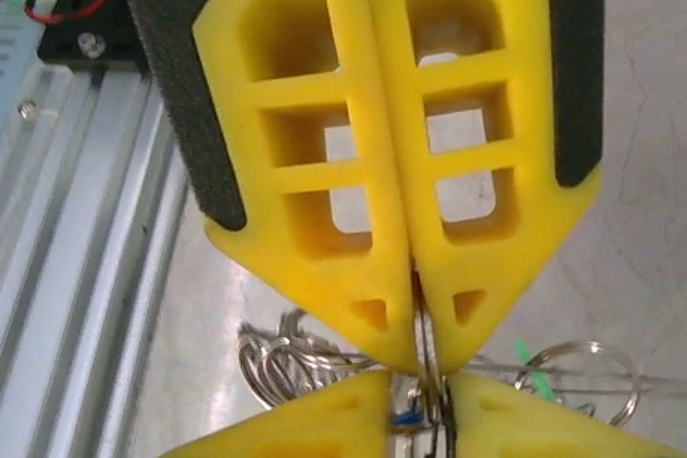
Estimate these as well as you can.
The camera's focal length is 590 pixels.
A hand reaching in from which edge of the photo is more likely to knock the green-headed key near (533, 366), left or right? right
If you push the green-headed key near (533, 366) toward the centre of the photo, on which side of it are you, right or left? right
